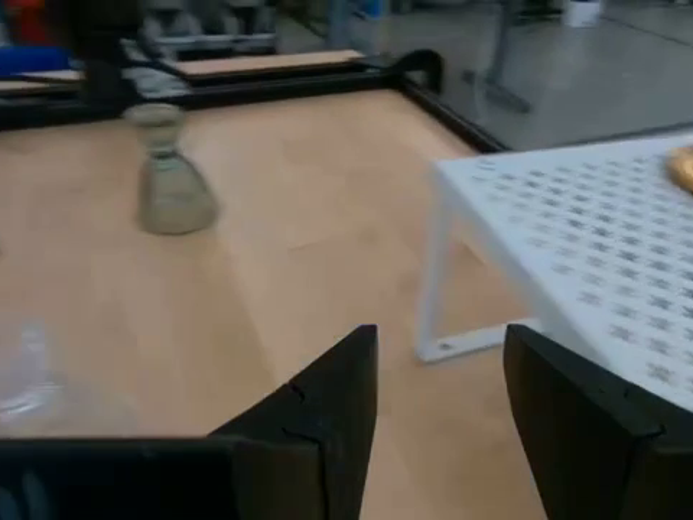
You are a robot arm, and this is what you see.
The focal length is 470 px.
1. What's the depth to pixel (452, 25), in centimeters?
425.4 cm
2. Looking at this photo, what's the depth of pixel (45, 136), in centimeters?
54.3 cm
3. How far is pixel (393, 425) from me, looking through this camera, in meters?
0.267 m
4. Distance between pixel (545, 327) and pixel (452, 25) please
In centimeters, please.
474.1 cm
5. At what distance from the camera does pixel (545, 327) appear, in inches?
6.0 in
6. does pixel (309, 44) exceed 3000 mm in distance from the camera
yes
